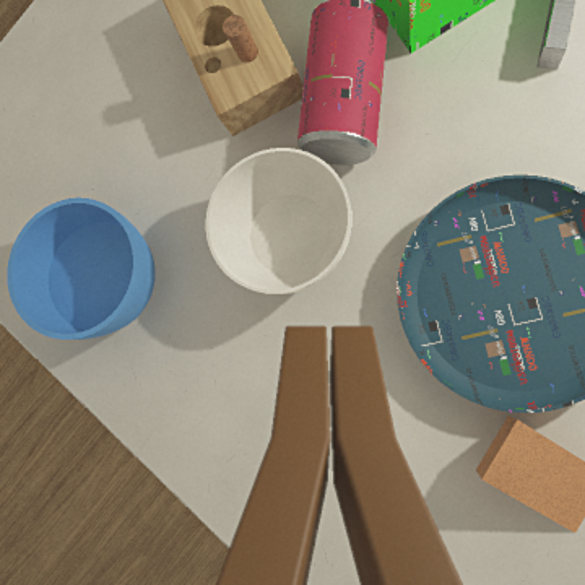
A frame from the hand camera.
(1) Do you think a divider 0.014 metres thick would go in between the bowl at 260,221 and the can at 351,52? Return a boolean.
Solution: False
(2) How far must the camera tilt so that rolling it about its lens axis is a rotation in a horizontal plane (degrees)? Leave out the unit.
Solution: 15
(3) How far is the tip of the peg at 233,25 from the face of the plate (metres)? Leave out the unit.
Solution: 0.040
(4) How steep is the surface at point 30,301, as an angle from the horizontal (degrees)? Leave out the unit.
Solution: 84
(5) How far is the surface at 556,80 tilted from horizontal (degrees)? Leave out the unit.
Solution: 0
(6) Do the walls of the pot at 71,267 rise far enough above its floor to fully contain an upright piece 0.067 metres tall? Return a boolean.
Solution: False
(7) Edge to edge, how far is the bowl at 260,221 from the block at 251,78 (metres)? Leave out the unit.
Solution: 0.053
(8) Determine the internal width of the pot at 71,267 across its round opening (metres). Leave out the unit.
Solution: 0.113
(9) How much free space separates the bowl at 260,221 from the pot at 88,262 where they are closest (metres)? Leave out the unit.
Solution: 0.063
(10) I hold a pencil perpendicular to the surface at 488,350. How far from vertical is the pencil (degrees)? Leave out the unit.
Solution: 0
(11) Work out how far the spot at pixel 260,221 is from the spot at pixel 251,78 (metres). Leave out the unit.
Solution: 0.121
